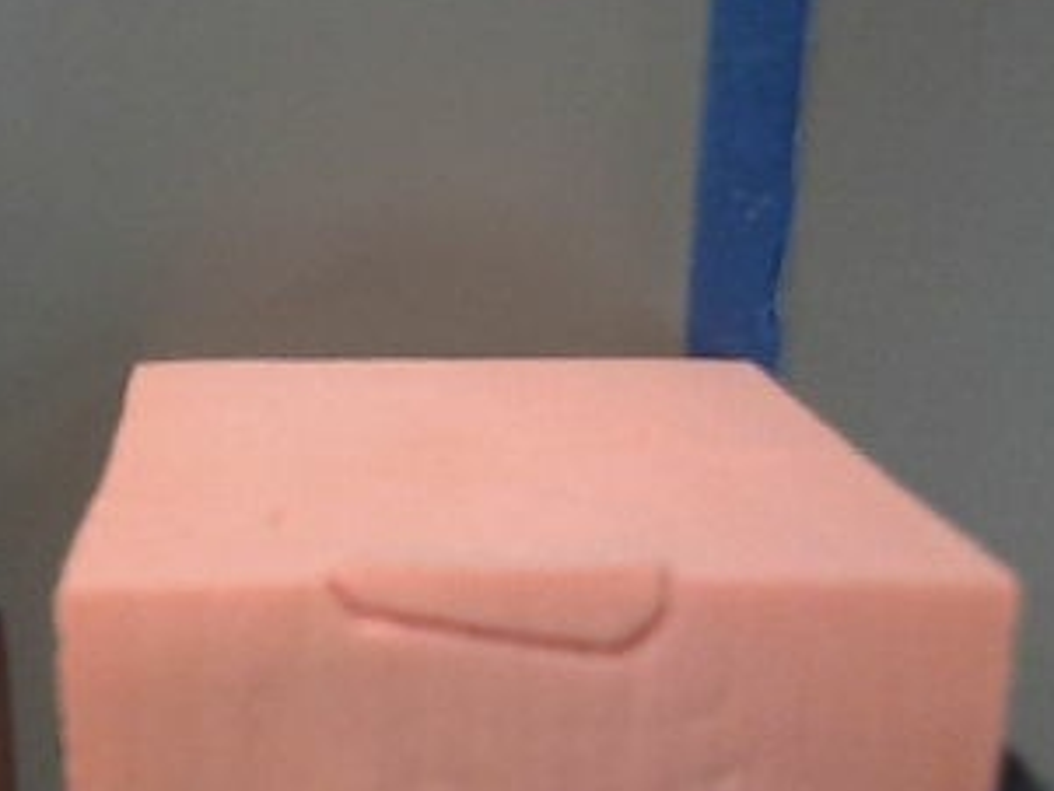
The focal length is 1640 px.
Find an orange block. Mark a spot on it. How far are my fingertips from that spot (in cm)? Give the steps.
Where the fingertips would meet: pixel (405, 679), depth ≈ 15.9 cm
Orange block: pixel (534, 715), depth ≈ 10.4 cm
Ahead = object depth - fingertip depth = 10.4 - 15.9 = -5.5 cm
Right of the fingertips ≈ 0.4 cm
Down from the fingertips ≈ -1.1 cm
Straight-line distance = √(ahead² + right² + down²) = √((-5.5)² + 0.4² + (-1.1)²) = 5.6 cm
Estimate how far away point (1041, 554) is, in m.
0.168
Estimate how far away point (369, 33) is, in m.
0.156
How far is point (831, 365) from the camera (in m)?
0.163
